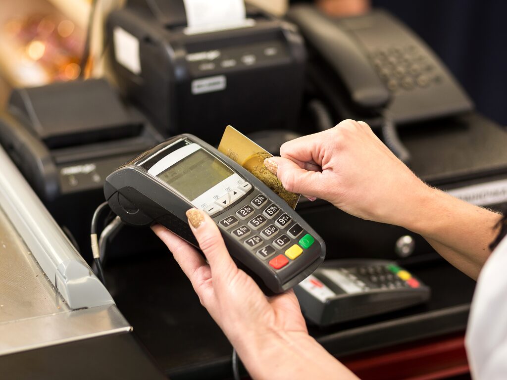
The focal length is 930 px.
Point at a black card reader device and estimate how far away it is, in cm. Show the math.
Position in the image: (224, 201)
Endpoints: (126, 163), (321, 261)
Size in the image = √((321 − 126)² + (261 − 163)²) = 218 px
True size ≈ 16.4 cm
Distance from the camera = focal length × true size ÷ size in the image = 930 × 16.4 ÷ 218 = 70.0 cm
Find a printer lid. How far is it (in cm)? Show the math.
Position in the image: (74, 112)
Endpoints: (8, 105), (141, 122)
Size in the image = √((141 − 8)² + (122 − 105)²) = 134 px
True size ≈ 12.7 cm
Distance from the camera = focal length × true size ÷ size in the image = 930 × 12.7 ÷ 134 = 88.1 cm
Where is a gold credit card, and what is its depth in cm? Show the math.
Position in the image: (254, 162)
Endpoints: (224, 132), (296, 204)
Size in the image = √((296 − 224)² + (204 − 132)²) = 102 px
True size ≈ 8.0 cm
Distance from the camera = focal length × true size ÷ size in the image = 930 × 8.0 ÷ 102 = 72.9 cm
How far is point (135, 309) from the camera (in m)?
0.814
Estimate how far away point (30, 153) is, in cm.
82.3
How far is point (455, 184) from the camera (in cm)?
90.5
